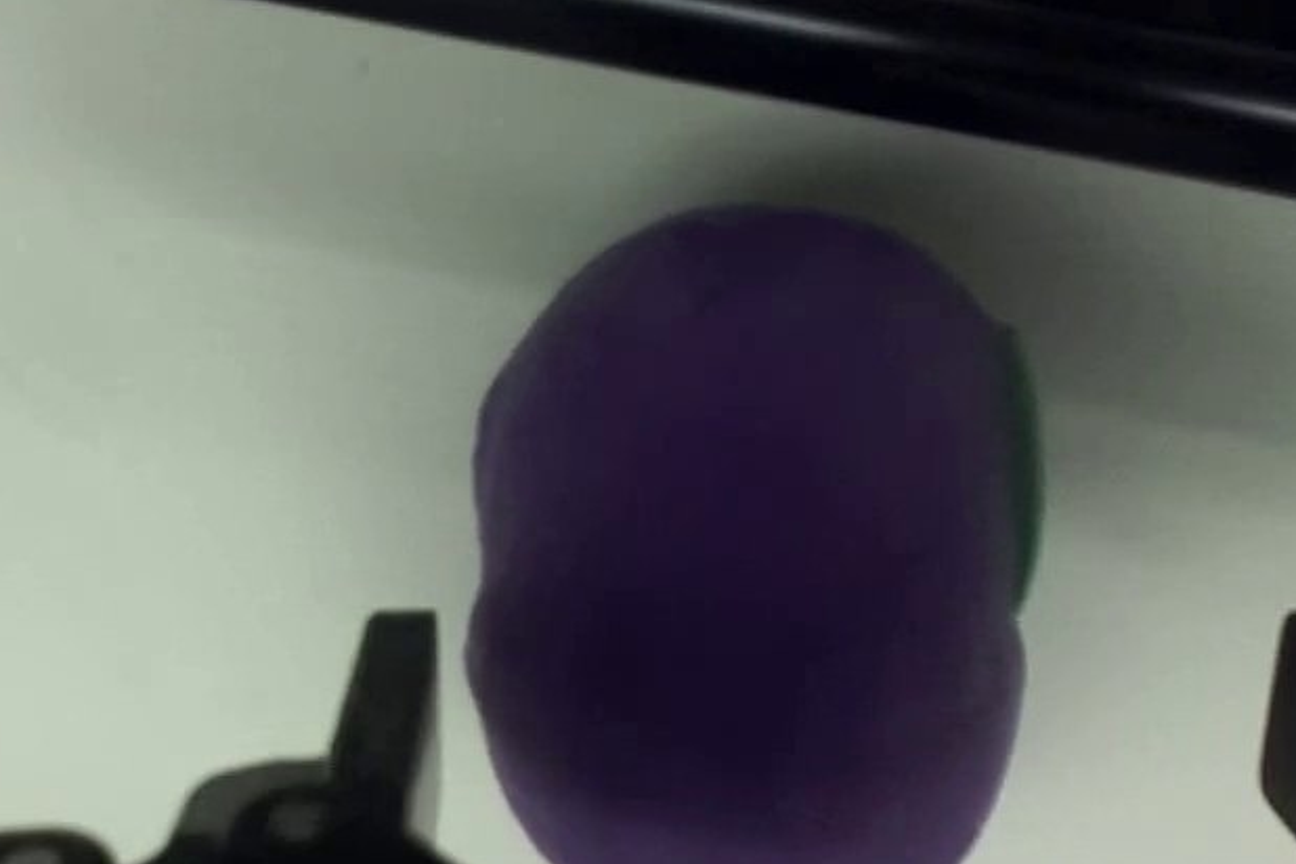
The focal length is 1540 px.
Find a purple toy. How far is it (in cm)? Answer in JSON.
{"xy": [756, 456], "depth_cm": 14.6}
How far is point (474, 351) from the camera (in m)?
0.213
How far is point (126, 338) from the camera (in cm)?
22.1
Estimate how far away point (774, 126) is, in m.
0.201
